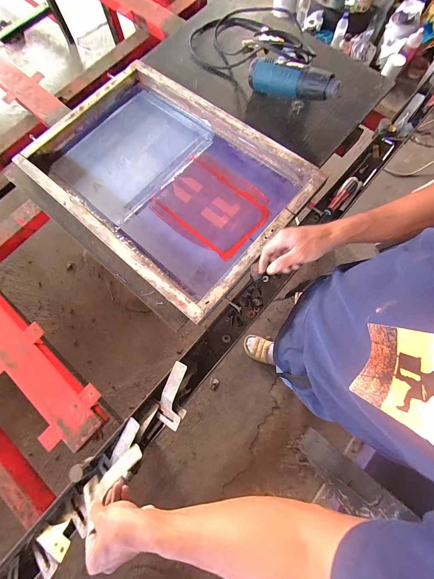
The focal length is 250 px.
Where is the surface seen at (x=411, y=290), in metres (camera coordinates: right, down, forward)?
(0.190, 0.001, 0.245)

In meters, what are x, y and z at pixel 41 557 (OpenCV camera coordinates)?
(-0.298, 0.456, 0.427)

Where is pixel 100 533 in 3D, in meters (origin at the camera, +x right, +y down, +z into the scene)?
(-0.159, 0.332, 0.342)

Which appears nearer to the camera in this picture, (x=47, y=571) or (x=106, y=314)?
(x=47, y=571)

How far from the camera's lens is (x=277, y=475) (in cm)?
112.4

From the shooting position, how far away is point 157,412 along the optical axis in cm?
48.3

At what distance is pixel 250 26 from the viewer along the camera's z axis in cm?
75.8

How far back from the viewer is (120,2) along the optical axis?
79.8 cm

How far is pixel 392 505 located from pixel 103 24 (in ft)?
8.443

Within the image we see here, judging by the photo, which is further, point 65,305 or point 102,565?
point 65,305

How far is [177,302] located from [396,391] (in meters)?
0.380

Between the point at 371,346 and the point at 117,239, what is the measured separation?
50.8 centimetres

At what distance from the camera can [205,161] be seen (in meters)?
0.639

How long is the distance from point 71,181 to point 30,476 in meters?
0.731

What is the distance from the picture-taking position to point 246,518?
30.5 cm

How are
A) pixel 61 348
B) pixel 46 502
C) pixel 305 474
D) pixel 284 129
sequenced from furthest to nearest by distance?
pixel 61 348, pixel 305 474, pixel 284 129, pixel 46 502

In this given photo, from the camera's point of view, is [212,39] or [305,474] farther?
[305,474]

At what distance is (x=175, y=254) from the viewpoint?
23.01 inches

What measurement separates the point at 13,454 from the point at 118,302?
82.8 cm

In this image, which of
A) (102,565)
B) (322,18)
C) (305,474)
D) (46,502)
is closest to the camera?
(102,565)

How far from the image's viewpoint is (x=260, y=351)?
122.3 cm

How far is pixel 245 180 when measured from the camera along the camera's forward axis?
0.620 meters

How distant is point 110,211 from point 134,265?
18.0 cm
